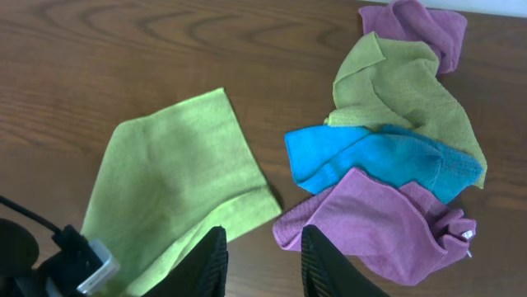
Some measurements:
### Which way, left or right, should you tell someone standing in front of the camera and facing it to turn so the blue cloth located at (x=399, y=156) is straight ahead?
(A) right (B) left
B

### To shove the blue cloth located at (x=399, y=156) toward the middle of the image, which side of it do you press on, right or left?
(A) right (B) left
A

